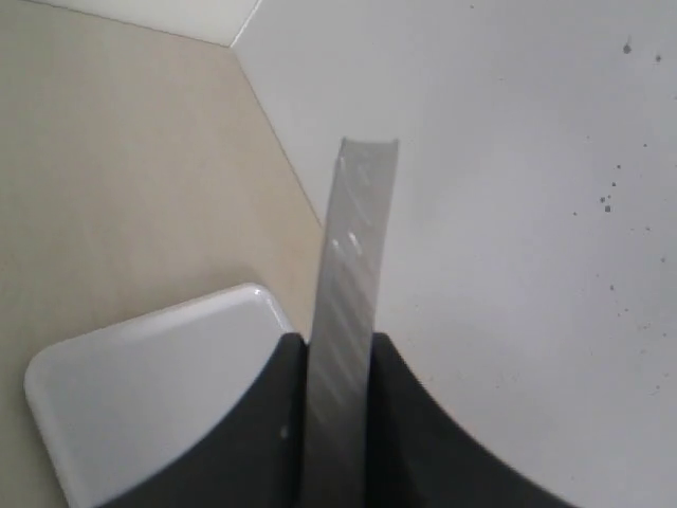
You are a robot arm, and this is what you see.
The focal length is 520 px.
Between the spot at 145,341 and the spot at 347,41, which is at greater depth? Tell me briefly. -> Looks like the spot at 347,41.
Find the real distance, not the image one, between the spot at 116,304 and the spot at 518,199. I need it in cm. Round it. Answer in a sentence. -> The distance is about 40 cm.
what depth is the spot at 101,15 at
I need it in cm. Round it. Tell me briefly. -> Depth: 71 cm.
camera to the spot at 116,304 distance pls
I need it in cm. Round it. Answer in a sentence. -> The camera is 49 cm from the spot at 116,304.
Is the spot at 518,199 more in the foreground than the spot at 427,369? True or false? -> True.
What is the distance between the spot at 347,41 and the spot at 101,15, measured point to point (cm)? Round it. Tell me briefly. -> Approximately 34 cm.
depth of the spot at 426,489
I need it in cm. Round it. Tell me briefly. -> Estimated at 6 cm.
